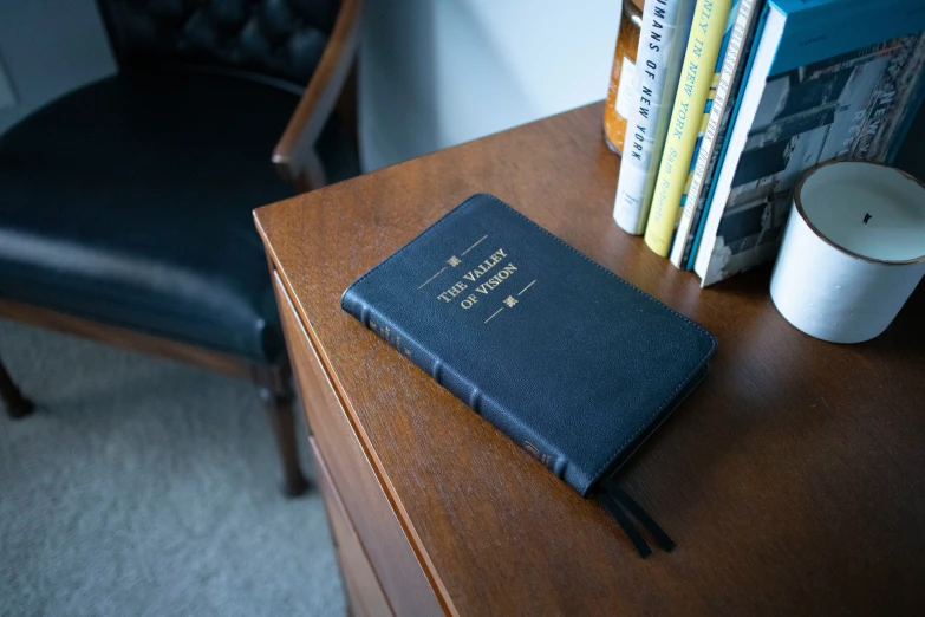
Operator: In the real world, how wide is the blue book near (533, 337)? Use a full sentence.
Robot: The true width of the blue book near (533, 337) is 10.1 centimeters.
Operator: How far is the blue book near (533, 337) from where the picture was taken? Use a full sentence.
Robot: The z-distance from the camera to the blue book near (533, 337) is 54.2 centimeters.
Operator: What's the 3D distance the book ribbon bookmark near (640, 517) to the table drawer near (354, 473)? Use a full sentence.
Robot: The 3D distance between the book ribbon bookmark near (640, 517) and the table drawer near (354, 473) comes to 20.4 centimeters.
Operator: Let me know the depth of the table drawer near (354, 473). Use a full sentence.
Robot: The camera is separated from the table drawer near (354, 473) by 62.4 centimeters.
